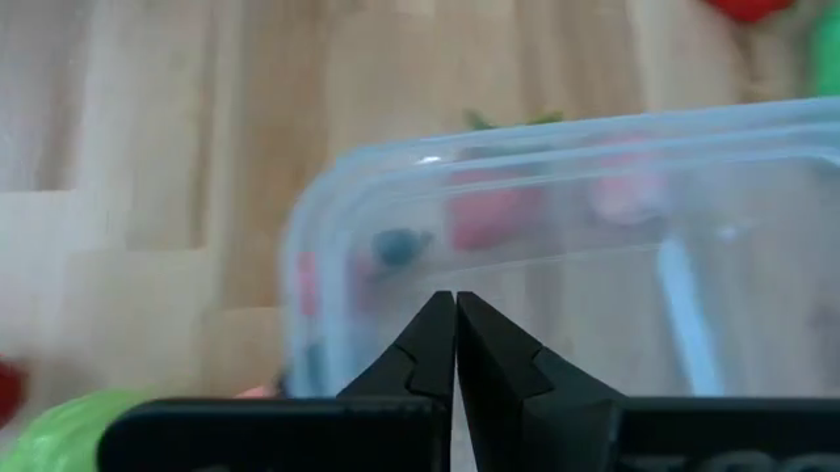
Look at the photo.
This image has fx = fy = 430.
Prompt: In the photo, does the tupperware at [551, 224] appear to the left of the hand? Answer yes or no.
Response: No

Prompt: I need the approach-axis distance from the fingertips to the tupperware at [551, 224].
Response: 5.3cm

